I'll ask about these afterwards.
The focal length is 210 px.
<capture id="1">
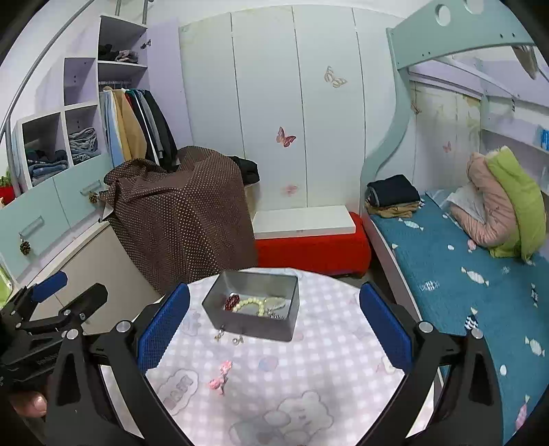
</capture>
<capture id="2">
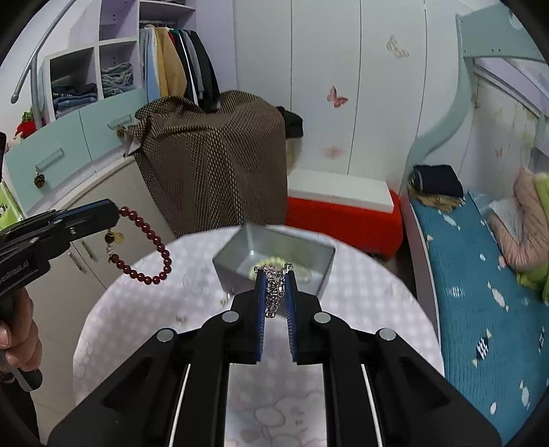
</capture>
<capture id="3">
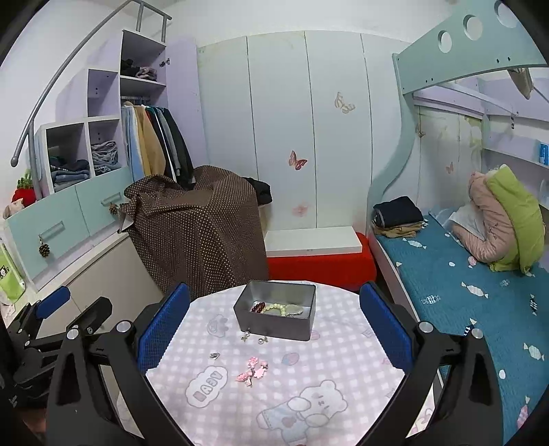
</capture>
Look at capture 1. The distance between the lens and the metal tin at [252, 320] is 290 millimeters.
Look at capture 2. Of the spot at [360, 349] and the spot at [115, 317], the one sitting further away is the spot at [115, 317].
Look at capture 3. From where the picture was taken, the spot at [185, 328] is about 396 millimeters away.
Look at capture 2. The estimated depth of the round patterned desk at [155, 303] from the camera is 284 millimeters.
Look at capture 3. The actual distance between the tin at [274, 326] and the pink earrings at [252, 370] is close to 93 millimeters.
